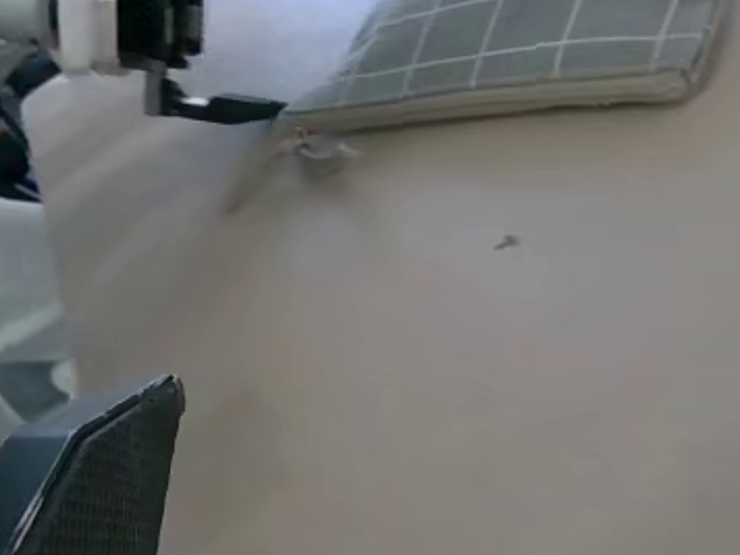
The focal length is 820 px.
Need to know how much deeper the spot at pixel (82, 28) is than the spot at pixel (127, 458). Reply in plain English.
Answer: Around 33.5 centimetres, I think.
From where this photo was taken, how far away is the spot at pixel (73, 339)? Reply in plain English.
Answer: The depth is 41.6 centimetres.
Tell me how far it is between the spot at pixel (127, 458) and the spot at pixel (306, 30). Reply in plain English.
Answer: The distance is about 50.2 centimetres.
